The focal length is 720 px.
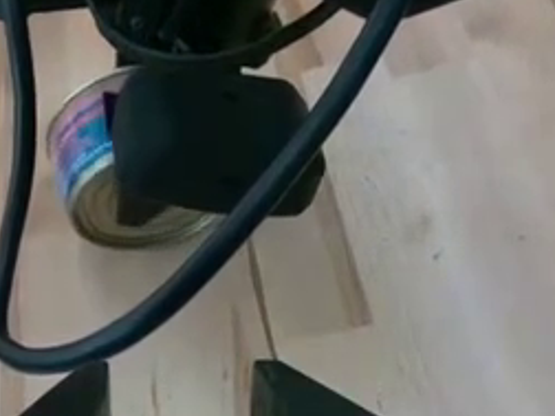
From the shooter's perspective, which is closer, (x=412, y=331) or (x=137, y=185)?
(x=137, y=185)

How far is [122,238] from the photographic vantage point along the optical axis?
0.333m

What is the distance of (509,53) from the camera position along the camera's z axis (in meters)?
0.401

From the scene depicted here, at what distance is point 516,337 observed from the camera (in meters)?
0.314

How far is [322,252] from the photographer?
34.6 cm

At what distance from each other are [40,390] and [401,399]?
0.160m

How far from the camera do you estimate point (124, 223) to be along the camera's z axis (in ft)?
1.039

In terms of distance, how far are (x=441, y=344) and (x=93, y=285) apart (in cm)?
16.2

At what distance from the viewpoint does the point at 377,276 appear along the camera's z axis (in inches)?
13.21

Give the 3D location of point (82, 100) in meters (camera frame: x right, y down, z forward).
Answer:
(-0.087, -0.049, 0.314)

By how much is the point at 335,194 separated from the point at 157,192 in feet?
0.529

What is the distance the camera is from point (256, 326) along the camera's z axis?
12.85 inches

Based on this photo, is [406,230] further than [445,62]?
No

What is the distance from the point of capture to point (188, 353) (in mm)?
322

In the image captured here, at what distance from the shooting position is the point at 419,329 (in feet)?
1.049

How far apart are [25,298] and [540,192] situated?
0.811 feet

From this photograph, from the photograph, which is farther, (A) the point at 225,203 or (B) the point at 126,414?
(B) the point at 126,414

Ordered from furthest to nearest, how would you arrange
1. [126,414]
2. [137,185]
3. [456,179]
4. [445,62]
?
[445,62] > [456,179] > [126,414] > [137,185]

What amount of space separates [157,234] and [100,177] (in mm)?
58

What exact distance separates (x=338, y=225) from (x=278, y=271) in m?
0.037

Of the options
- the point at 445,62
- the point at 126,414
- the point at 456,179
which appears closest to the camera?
the point at 126,414

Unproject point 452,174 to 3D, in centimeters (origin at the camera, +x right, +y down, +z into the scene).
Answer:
(7.9, -1.5, 36.3)

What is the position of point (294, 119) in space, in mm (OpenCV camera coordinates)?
(4, -27, 233)
